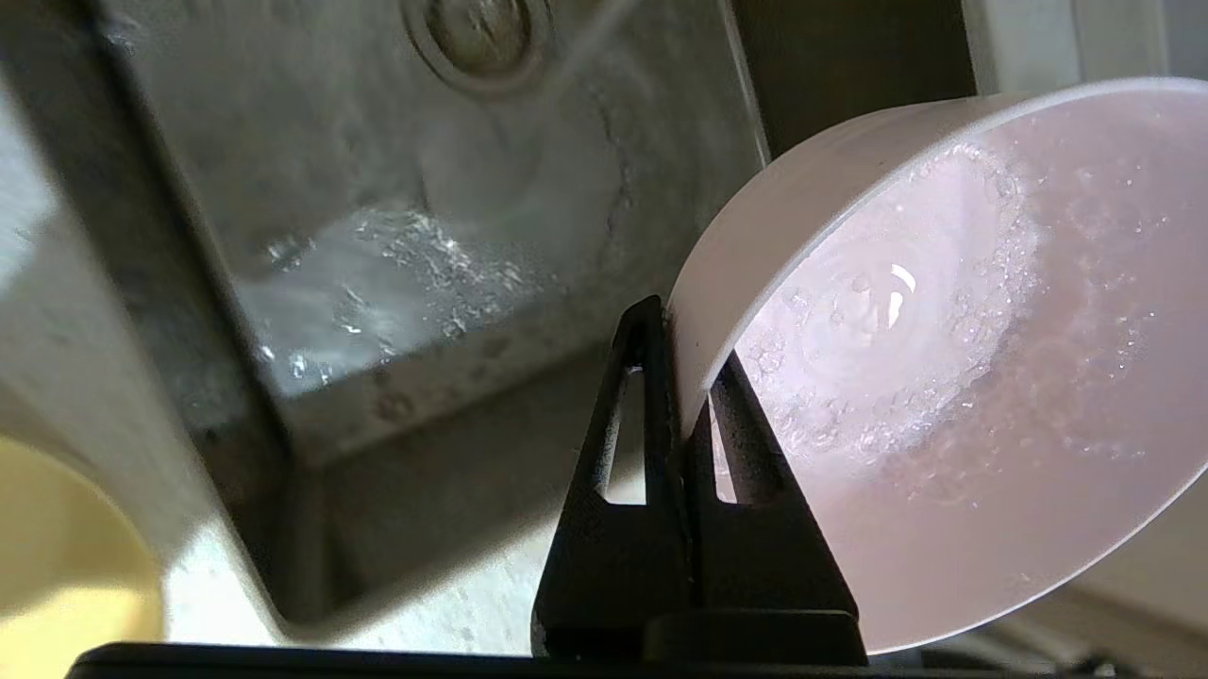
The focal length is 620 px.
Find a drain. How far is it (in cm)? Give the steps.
Position in the image: (479, 39)
Endpoints: (416, 47), (544, 47)
Span in pixels = 544 - 416 = 128 px
Real span ≈ 10.2 cm
Distance from the camera = focal length * real span / span in pixels = 620 * 10.2 / 128 = 49.4 cm
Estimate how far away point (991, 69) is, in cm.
37.8
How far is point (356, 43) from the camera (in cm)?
43.8
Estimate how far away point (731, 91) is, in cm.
58.1
